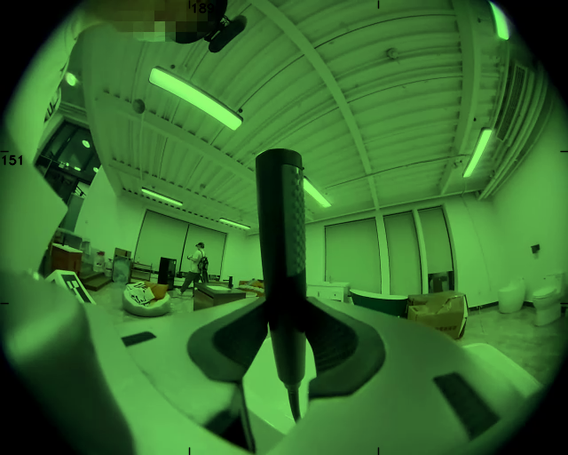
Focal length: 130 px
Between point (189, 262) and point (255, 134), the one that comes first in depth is point (255, 134).
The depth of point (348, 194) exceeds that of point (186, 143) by 1.56 metres.
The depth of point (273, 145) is 1.84 metres.
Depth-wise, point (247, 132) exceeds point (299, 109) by 0.35 metres.
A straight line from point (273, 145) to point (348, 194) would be 2.17 metres long.
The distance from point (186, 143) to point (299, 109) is 1.69 metres.
